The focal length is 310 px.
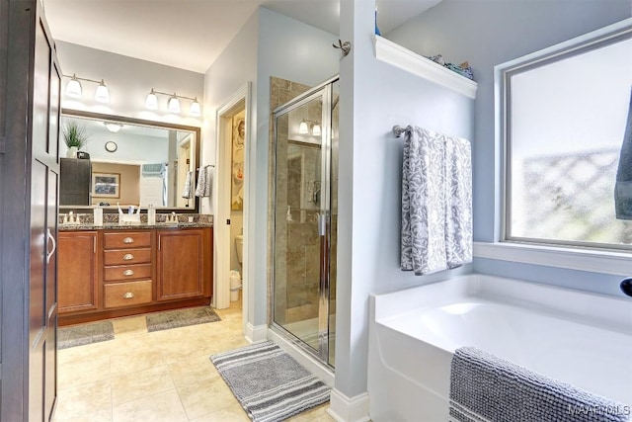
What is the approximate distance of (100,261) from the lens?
2875 mm

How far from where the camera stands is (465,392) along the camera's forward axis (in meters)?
1.12

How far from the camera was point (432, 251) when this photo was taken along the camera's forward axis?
65.6 inches

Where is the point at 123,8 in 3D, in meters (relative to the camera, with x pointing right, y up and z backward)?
(-1.61, 1.70, -2.62)

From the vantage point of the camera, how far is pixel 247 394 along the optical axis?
1.79 meters

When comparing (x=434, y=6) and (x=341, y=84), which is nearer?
(x=341, y=84)

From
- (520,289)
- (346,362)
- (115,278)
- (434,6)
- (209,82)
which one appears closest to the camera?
(346,362)

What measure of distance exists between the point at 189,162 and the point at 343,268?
2.91 meters

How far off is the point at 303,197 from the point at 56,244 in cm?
148

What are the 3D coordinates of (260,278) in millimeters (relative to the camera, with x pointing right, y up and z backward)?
(-466, -560, -2600)

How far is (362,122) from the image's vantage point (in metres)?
1.60

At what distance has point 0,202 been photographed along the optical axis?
91cm

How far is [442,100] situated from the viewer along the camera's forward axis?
201 centimetres

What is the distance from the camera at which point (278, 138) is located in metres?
2.60

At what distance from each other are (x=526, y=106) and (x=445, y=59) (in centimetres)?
71

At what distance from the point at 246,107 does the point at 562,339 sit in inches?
106

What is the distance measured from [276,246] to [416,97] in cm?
154

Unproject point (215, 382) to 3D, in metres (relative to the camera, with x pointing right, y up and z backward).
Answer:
(-0.62, -1.06, -1.93)

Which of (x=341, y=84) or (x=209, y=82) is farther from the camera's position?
(x=209, y=82)

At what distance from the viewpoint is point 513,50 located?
200cm

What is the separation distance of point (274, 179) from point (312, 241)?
0.67m

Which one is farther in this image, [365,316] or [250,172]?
[250,172]

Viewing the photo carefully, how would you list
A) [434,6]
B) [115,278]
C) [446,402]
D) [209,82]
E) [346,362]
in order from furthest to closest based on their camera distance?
[209,82]
[115,278]
[434,6]
[346,362]
[446,402]
